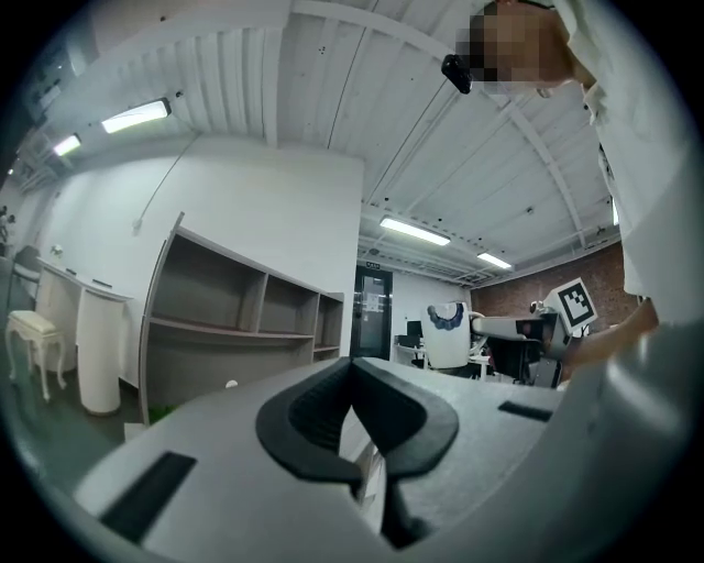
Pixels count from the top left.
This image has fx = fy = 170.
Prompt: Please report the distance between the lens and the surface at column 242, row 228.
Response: About 42.4 in.

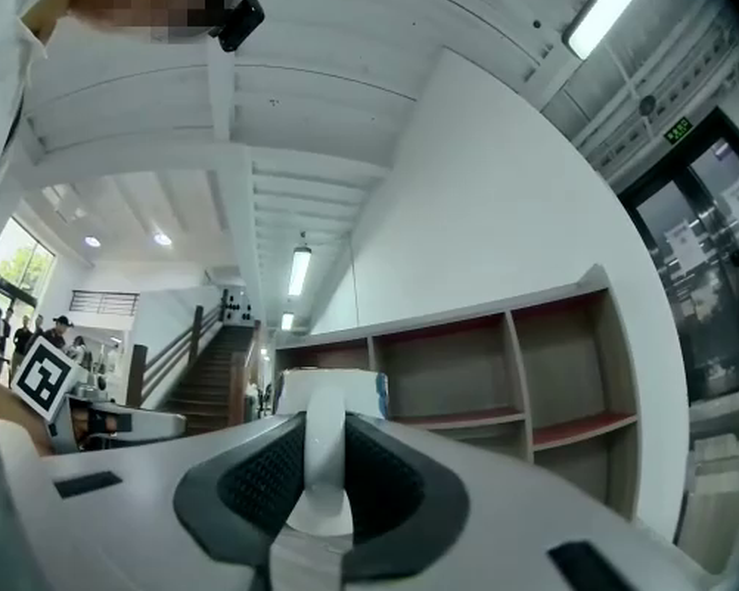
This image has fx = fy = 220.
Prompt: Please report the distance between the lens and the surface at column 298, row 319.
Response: About 196.6 in.

